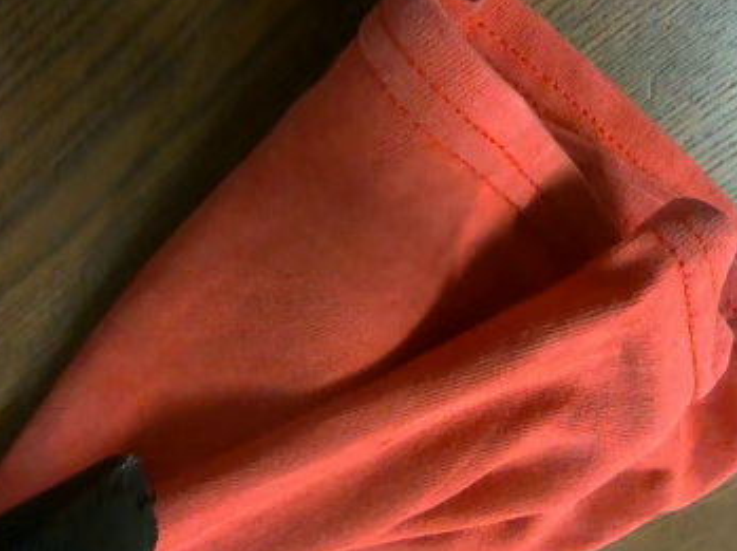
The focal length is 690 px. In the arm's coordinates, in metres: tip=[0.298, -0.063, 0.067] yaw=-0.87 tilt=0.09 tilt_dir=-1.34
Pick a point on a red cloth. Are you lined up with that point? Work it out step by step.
Red cloth: at (467, 338)
Spot straight below the gripper: (447, 282)
Gap right in the picture ≈ 0.005 m
Gap up in the picture ≈ -0.012 m
Picture right, in the arm's axes = (cos(yaw), sin(yaw)) = (cos(-0.87), sin(-0.87)) = (0.645, -0.764)
Picture up, in the arm's axes = (-sin(yaw), cos(yaw)) = (0.764, 0.645)
Move = gap right * picture right + gap up * picture up = 0.005 * (0.645, -0.764) + (-0.012) * (0.764, 0.645) = (-0.006, -0.012) m
Target = tip + move = (0.298, -0.063) + (-0.006, -0.012) = (0.292, -0.075) m
Length of the move = sqrt((-0.006)^2 + (-0.012)^2) = 0.013 m
Lined up (within 0.02 m)? 0.013 < 0.02, so yes
